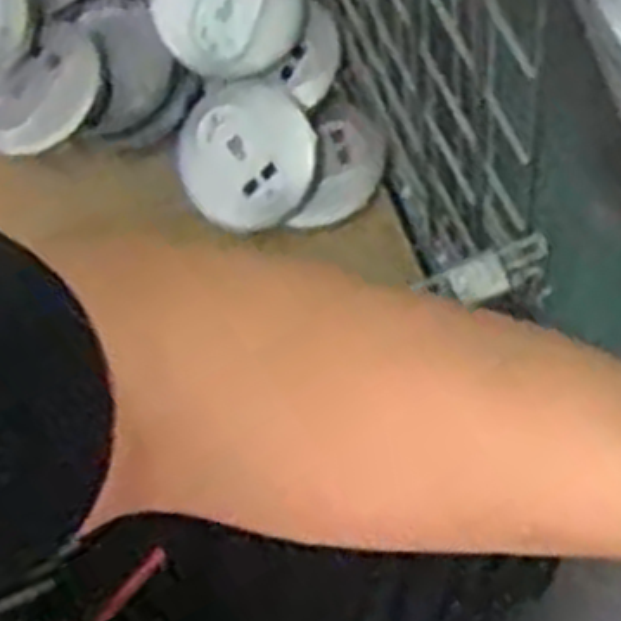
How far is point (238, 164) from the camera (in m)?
1.145
